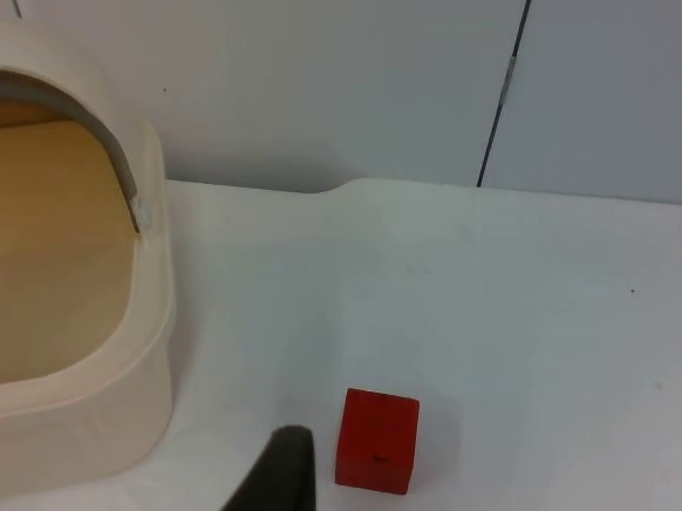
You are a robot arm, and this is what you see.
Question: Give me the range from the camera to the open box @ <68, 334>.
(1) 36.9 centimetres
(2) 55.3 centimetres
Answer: 2

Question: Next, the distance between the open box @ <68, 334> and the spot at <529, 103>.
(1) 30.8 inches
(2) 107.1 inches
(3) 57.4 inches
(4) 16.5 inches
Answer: 4

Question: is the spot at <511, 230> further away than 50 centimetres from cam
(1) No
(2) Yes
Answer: 2

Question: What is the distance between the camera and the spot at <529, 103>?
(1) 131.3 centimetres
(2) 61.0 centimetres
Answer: 2

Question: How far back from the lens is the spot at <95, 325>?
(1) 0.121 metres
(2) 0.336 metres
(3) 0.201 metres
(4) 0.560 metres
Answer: 4

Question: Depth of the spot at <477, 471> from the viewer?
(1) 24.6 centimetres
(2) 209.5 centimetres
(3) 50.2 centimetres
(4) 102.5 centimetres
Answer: 3

